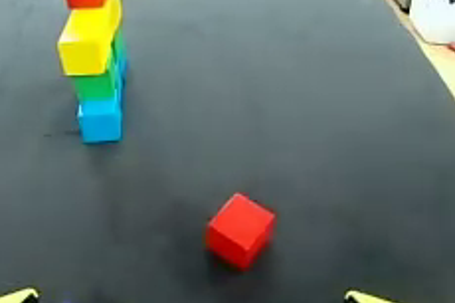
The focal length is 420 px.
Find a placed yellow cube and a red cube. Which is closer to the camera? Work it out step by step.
Placed yellow cube: pixel (84, 46), depth ≈ 28.5 cm
Red cube: pixel (242, 226), depth ≈ 25.0 cm
Depths: 25.0 < 28.5
Closer to the camera: red cube
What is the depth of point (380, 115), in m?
0.351
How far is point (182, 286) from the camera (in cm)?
25.4
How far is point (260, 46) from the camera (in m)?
0.423
